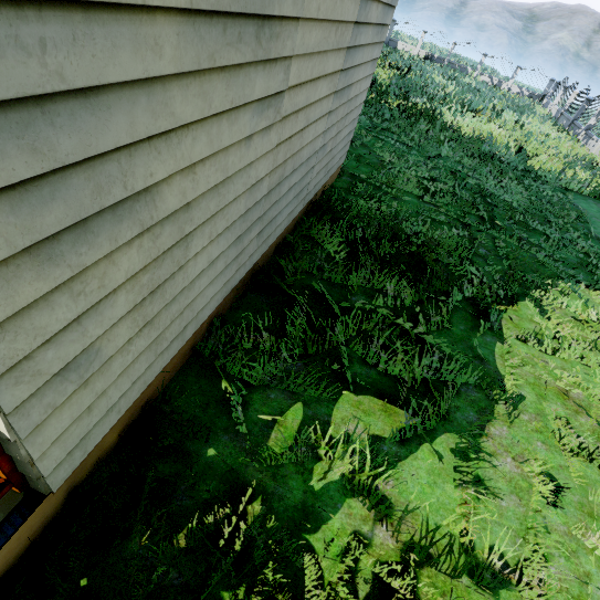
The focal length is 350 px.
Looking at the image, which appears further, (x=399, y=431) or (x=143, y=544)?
(x=399, y=431)

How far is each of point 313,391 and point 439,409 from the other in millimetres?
1453

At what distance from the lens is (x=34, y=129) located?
4.10 ft

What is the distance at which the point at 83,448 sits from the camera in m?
2.38

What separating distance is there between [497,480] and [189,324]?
353 centimetres

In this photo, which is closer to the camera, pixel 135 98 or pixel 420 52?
pixel 135 98

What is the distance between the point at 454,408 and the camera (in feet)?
13.6

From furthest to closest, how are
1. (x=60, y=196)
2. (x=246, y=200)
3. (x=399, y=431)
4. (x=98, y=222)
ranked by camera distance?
(x=399, y=431), (x=246, y=200), (x=98, y=222), (x=60, y=196)

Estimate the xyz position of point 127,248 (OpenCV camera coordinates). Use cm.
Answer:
(-96, -28, 199)

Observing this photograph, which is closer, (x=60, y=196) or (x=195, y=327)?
(x=60, y=196)

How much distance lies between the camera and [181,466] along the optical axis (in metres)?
2.91

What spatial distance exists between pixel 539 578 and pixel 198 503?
304 centimetres

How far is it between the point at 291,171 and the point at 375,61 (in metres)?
4.05

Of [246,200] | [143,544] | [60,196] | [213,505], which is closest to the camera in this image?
[60,196]

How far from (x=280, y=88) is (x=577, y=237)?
34.2 feet

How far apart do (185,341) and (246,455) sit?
1206mm

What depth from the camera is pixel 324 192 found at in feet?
24.7

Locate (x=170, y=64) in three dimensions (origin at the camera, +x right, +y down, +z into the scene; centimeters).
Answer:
(-61, -111, 174)

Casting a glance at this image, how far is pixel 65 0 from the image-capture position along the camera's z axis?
120 cm

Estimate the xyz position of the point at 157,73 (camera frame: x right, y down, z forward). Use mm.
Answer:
(-650, -1027, 1680)

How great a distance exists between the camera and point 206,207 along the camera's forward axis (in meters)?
2.68

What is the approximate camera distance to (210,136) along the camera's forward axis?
7.70ft

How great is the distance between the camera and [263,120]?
9.99 ft
